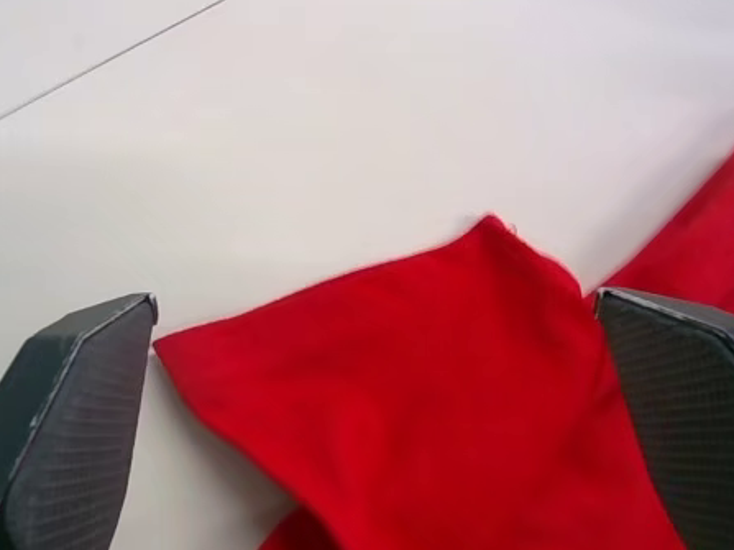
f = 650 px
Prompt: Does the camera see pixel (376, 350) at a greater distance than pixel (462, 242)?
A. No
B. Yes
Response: A

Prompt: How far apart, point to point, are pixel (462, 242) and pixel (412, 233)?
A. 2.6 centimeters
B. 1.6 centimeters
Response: B

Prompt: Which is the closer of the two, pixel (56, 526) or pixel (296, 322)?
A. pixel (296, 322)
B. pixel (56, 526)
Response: B

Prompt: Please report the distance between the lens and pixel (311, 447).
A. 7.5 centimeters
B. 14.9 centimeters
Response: B

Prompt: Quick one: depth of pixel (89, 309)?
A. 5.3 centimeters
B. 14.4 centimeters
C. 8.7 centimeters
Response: C

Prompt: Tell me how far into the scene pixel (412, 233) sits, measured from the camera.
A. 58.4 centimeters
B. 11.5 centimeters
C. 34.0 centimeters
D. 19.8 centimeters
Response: D

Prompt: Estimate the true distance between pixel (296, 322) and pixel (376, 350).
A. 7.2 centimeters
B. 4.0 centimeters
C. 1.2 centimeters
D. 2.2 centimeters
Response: D

